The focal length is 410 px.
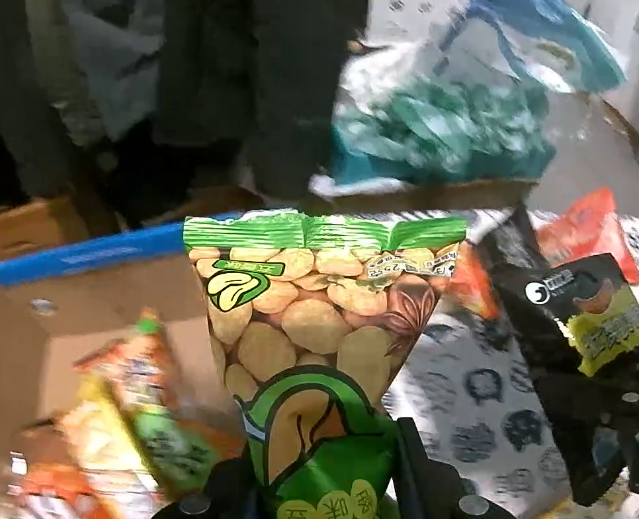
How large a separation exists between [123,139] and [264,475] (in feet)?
1.91

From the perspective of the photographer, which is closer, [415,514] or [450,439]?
[415,514]

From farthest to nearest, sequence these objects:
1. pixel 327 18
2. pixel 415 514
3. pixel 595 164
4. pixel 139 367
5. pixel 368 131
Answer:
1. pixel 595 164
2. pixel 368 131
3. pixel 327 18
4. pixel 139 367
5. pixel 415 514

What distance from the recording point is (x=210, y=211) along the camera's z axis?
2.569ft

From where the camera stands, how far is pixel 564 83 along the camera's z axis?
0.42m

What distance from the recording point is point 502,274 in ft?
0.56

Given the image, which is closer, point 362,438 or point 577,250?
point 362,438

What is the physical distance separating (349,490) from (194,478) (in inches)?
6.99

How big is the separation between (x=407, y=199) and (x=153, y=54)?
40.8cm

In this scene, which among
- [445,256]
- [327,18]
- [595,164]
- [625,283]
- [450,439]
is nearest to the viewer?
[445,256]

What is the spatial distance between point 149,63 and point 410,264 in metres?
0.54

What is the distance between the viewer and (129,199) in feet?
2.54

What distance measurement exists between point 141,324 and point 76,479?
0.12 meters

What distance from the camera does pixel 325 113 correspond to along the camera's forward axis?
44.5 cm

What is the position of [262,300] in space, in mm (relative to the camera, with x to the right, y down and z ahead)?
(-14, 10, 96)

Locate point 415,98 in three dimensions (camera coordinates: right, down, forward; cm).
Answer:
(11.8, -20.8, 47.7)

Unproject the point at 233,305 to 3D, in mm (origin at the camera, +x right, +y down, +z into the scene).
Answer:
(-21, 11, 97)

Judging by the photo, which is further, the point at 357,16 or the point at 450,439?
the point at 357,16

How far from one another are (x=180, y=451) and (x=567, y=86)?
56.5 centimetres

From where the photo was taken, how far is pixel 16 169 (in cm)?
48.8

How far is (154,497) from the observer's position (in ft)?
0.62

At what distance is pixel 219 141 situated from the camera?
1.896ft

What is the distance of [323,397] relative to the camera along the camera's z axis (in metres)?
0.08
